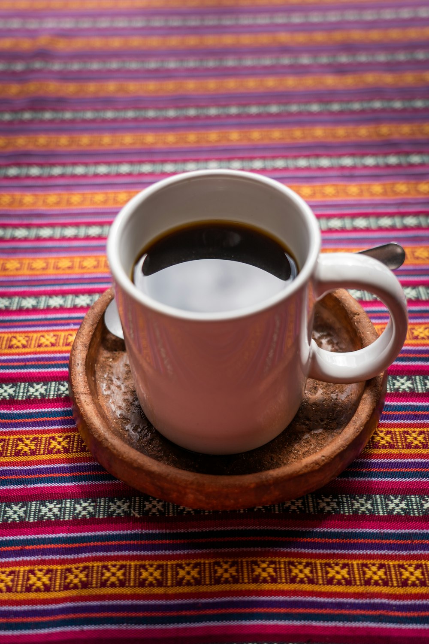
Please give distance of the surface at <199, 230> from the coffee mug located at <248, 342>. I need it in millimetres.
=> 75 millimetres
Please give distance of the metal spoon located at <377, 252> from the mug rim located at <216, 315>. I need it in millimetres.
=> 123 millimetres
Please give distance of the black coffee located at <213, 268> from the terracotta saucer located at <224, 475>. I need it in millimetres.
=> 84 millimetres
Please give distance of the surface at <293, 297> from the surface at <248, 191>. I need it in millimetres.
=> 65 millimetres
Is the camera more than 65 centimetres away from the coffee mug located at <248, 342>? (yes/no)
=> no
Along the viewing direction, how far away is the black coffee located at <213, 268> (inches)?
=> 15.2 inches
